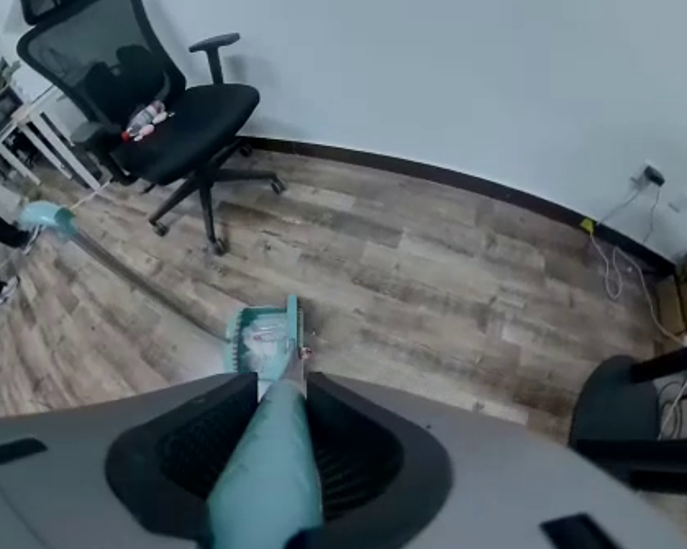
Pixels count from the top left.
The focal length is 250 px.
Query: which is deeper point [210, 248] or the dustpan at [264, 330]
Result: point [210, 248]
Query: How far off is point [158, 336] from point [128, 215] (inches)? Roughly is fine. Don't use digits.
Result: thirty-three inches
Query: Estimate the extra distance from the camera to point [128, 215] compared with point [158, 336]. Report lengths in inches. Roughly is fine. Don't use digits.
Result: eleven inches
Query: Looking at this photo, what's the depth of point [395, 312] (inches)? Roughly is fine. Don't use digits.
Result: thirty-two inches
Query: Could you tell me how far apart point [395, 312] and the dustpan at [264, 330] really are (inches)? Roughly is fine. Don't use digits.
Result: seventeen inches
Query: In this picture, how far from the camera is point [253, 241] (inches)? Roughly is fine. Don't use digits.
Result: thirty-seven inches
